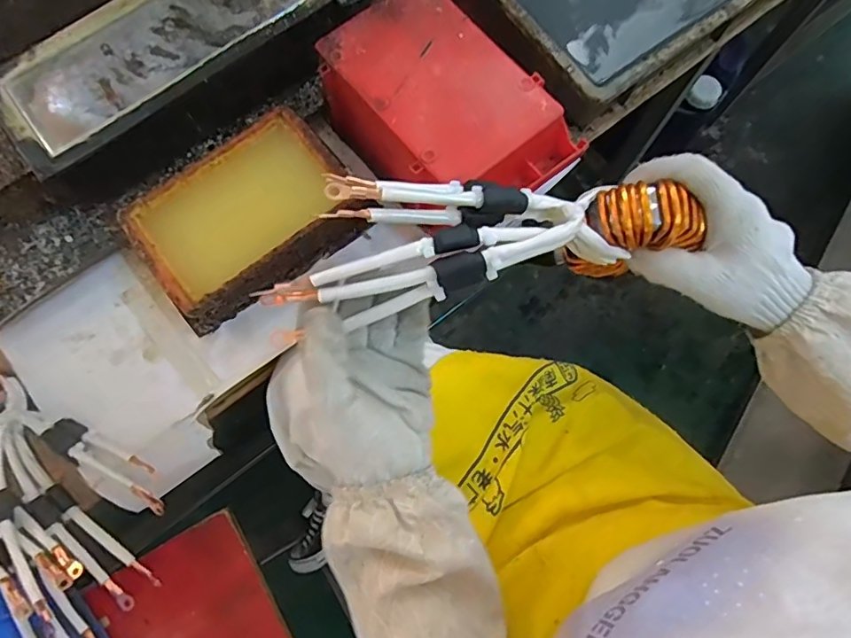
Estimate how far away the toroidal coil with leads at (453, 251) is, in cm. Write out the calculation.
Edges: (321, 215), (706, 224)
Real size ~ 24.8 cm
Size in the image = sqrt((706 - 321)**2 + (224 - 215)**2) = 385 px
Focal length ~ 530 px
Depth = focal length * real size / size in the image = 530 * 24.8 / 385 = 34.1 cm
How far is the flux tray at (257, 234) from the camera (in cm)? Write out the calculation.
Edges: (156, 278), (338, 158)
Real size ~ 21.9 cm
Size in the image = sqrt((338 - 156)**2 + (278 - 158)**2) = 218 px
Depth = focal length * real size / size in the image = 530 * 21.9 / 218 = 53.2 cm
